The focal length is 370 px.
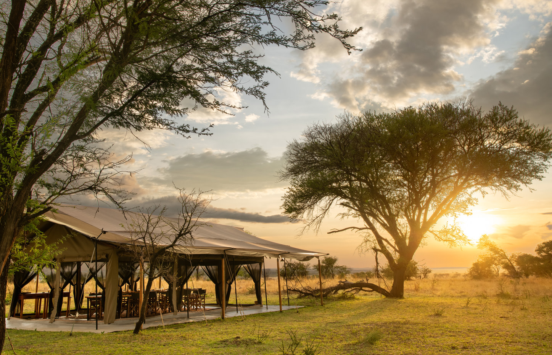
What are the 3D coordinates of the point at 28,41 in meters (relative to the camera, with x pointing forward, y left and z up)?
(5.35, 3.61, 1.99)

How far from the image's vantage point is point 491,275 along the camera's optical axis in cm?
2845

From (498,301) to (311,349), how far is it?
9772 mm

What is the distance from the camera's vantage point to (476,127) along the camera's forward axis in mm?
13724

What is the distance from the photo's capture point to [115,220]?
38.2 ft

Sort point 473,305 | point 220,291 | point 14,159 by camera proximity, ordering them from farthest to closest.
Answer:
point 220,291, point 473,305, point 14,159

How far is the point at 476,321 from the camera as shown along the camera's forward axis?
847 centimetres

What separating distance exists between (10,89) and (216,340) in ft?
17.7

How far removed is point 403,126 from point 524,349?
354 inches

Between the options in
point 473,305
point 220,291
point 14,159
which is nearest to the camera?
point 14,159

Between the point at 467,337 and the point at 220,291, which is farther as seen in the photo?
the point at 220,291

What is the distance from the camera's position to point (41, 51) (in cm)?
555

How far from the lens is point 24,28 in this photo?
530cm

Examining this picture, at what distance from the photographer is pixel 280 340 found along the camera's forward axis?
687cm

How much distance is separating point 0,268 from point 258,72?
4540mm

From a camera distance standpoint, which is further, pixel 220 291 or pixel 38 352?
pixel 220 291

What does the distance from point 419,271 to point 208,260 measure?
20328 millimetres

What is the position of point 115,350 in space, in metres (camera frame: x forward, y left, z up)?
(6.14, 2.66, -2.87)

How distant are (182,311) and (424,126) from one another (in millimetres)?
10608

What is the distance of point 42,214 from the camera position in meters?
5.80

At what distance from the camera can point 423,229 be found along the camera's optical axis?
14727mm

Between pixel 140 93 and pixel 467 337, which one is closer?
pixel 140 93

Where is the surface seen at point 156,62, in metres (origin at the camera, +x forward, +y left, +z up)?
(5.65, 1.84, 1.77)
